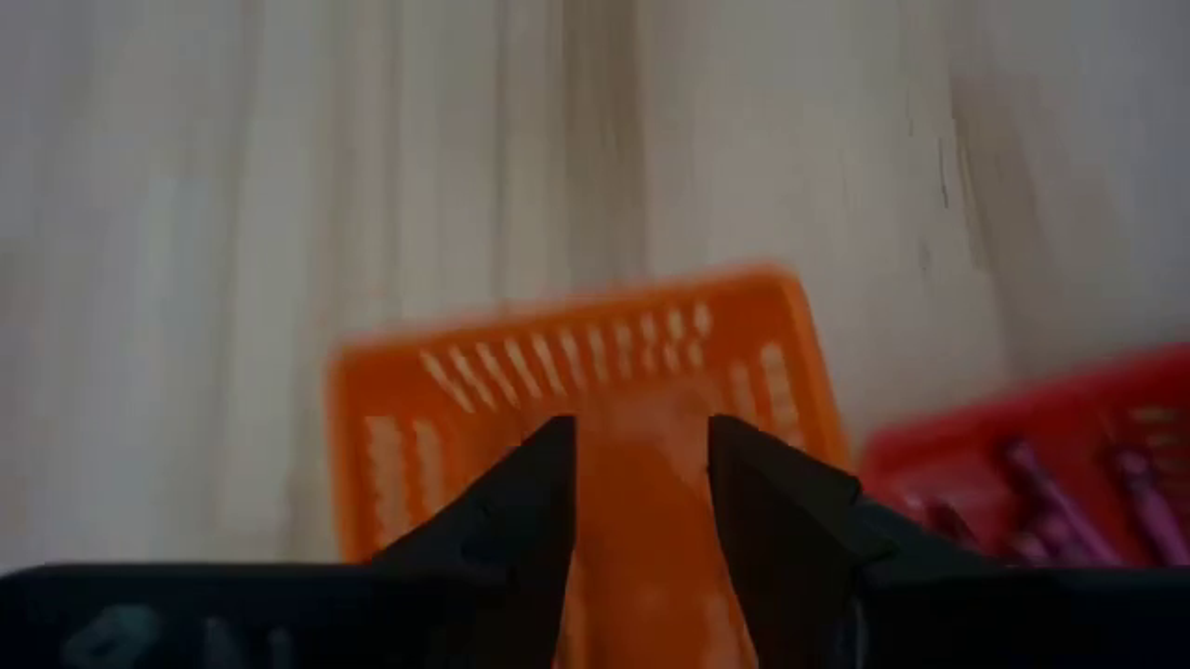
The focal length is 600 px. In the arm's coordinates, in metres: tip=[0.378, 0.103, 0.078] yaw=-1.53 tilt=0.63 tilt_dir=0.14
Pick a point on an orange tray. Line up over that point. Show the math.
Orange tray: at (595, 380)
Where the gripper would land: (652, 473)
Error right in the picture ≈ -0.016 m
Error up in the picture ≈ 0.028 m
Picture right, in the arm's axes = (cos(yaw), sin(yaw)) = (cos(-1.53), sin(-1.53)) = (0.041, -0.999)
Picture up, in the arm's axes = (-sin(yaw), cos(yaw)) = (0.999, 0.041)
Move = error right · picture right + error up · picture up = -0.016 · (0.041, -0.999) + 0.028 · (0.999, 0.041) = (0.027, 0.017) m
Goal = tip + move = (0.378, 0.103) + (0.027, 0.017) = (0.405, 0.120) m
Distance to move = √(0.027² + 0.017²) = 0.032 m
Lined up before moving (within 0.02 m)? 0.032 ≥ 0.02, so no
